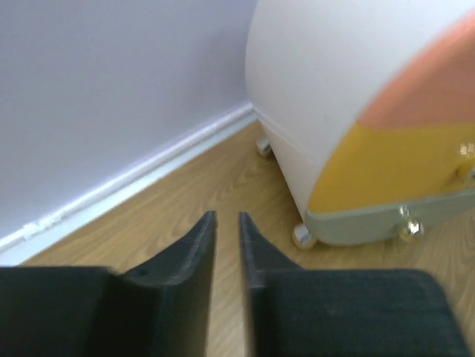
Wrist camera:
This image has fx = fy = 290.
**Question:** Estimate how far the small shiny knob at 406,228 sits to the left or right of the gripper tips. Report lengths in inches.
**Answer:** right 5.9

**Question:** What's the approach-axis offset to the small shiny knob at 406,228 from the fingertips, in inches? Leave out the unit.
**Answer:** 1.9

